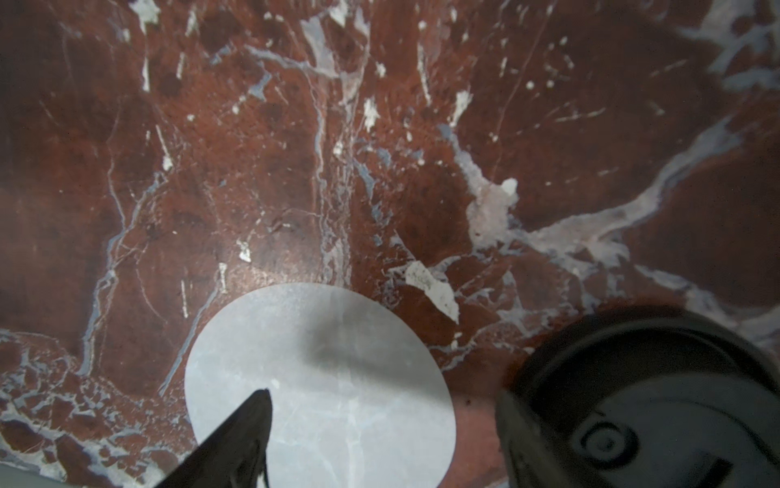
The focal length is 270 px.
wrist frame vert delta from the tool axis to the loose black lid @ (x=653, y=401) ... 0.013 metres up.
left/right shift for the loose black lid @ (x=653, y=401) ... 0.081 metres right.
camera range to the loose black lid @ (x=653, y=401) ... 0.082 metres.
